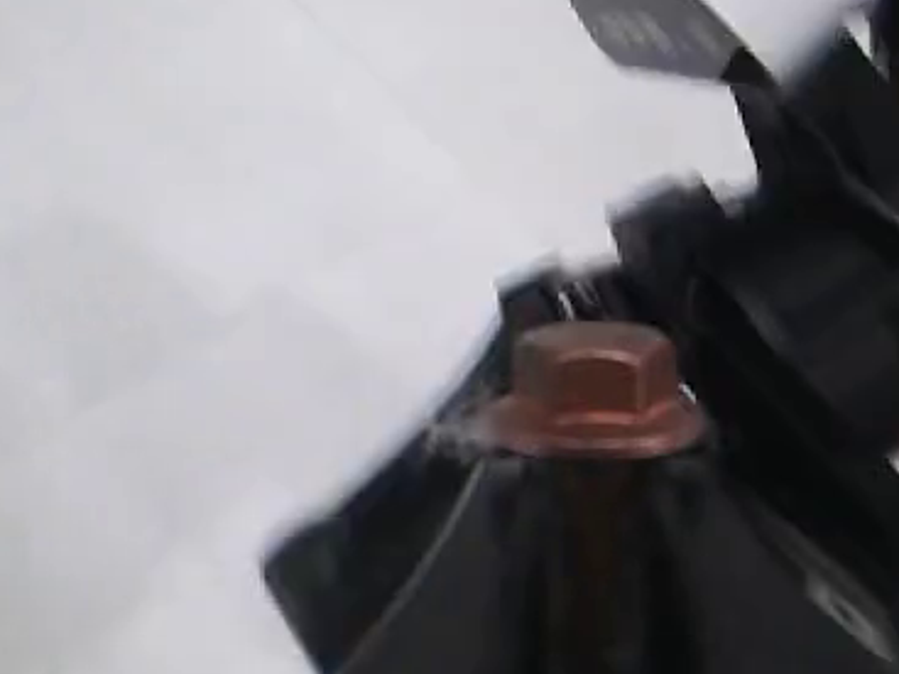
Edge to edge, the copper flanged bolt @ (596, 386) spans 16 mm.
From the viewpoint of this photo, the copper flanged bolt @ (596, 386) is 110 mm away.
